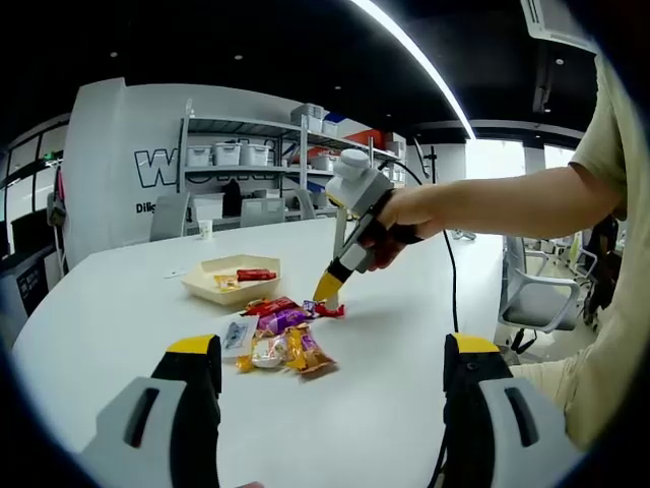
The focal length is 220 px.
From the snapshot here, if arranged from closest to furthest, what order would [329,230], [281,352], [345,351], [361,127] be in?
[281,352], [345,351], [329,230], [361,127]

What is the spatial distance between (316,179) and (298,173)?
0.656m

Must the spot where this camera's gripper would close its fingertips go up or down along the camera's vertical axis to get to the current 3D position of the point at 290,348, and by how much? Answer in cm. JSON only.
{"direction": "down", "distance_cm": 5.8}

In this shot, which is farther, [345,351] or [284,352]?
[345,351]

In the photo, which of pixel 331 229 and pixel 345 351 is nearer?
pixel 345 351

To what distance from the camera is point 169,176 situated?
201.3 cm

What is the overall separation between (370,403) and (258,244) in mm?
681

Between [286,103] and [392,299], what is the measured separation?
376.0 cm

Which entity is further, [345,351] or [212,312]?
[212,312]

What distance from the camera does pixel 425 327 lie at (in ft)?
0.845

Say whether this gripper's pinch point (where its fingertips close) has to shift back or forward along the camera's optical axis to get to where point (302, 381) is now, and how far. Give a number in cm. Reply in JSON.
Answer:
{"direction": "forward", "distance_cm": 5.1}

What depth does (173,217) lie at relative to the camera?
4.125ft

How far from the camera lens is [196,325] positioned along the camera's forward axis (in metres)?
0.245

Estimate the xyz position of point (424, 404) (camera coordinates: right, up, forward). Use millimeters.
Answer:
(83, -141, 138)

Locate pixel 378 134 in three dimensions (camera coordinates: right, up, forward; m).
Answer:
(1.100, 2.506, 4.368)

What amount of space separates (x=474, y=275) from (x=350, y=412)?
451mm

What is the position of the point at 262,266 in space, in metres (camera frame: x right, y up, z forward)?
(-0.154, -0.050, 0.471)

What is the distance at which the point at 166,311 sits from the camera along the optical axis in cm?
26.4

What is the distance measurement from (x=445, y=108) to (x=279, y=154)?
3.611 meters

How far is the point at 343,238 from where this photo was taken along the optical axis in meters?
0.288

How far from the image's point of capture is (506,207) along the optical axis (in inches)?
7.01

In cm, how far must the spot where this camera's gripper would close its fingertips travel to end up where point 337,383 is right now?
9.6

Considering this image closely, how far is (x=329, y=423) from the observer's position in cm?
12.8

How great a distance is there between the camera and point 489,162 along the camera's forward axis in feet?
11.760

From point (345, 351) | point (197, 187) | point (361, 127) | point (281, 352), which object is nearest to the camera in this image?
point (281, 352)

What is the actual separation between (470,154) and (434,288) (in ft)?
16.987

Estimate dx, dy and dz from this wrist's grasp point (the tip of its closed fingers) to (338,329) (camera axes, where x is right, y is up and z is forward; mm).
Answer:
(14, -60, 141)
